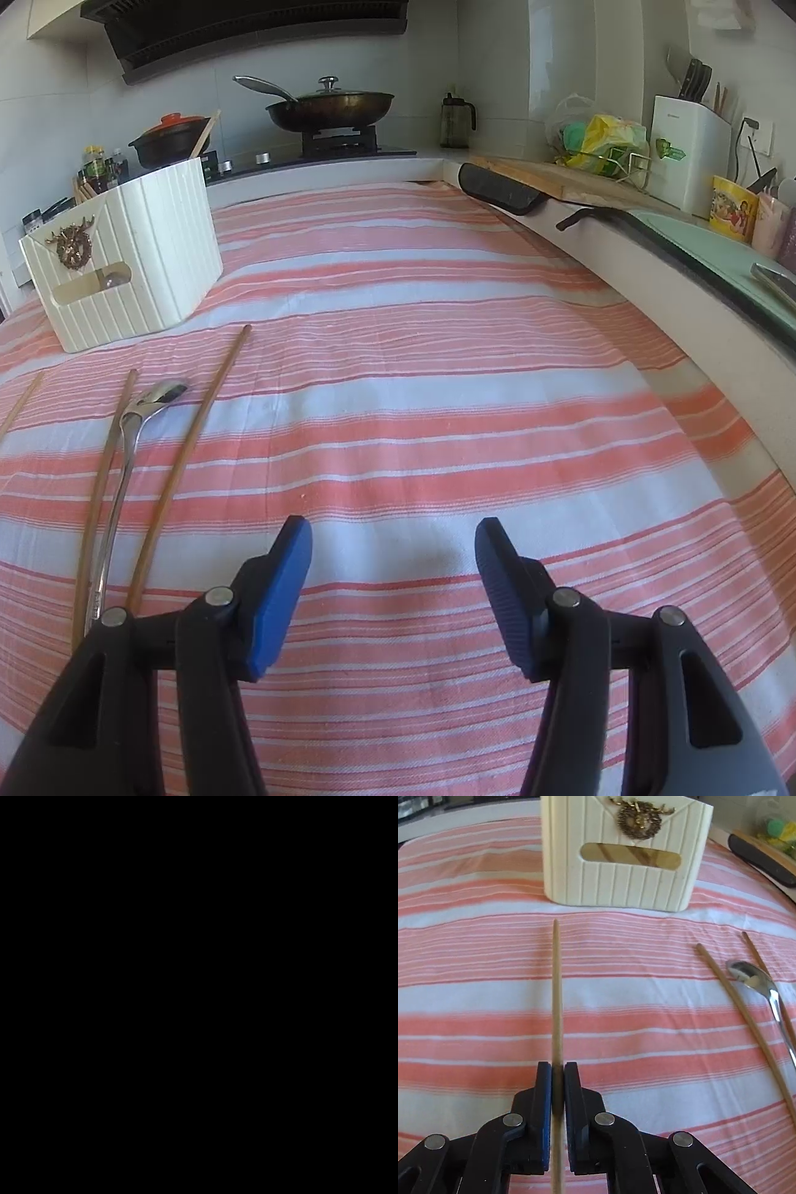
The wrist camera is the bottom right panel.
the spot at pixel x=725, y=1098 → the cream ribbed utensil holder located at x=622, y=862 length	201 mm
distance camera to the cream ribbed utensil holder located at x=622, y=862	205 mm
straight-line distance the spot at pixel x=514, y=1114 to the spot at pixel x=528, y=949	136 mm
